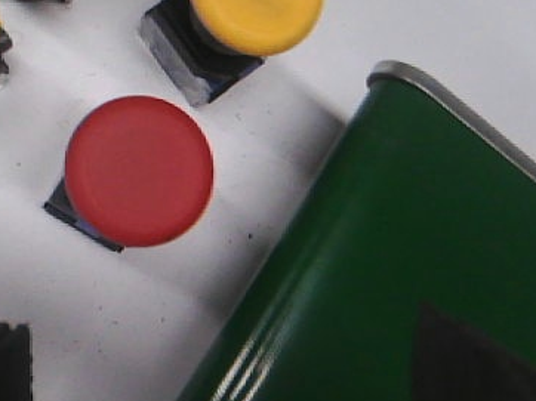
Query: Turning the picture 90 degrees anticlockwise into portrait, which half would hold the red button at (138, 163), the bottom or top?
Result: bottom
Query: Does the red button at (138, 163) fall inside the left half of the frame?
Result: yes
